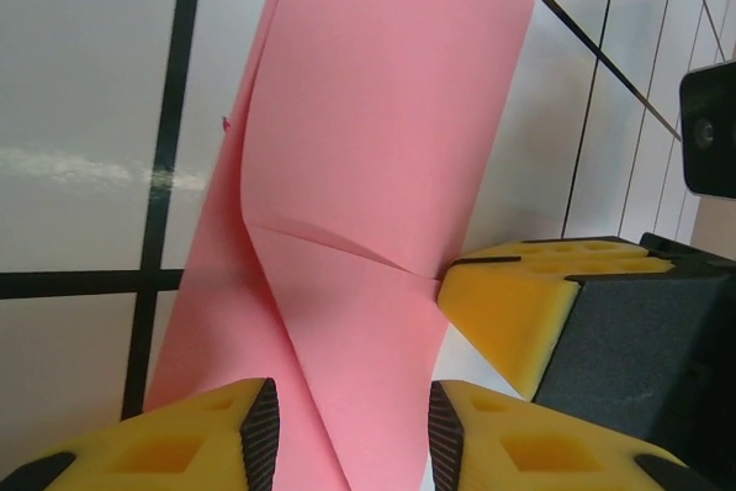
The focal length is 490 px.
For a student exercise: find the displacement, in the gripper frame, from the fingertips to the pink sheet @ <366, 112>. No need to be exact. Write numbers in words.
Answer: Zero centimetres to the right, four centimetres up, five centimetres forward.
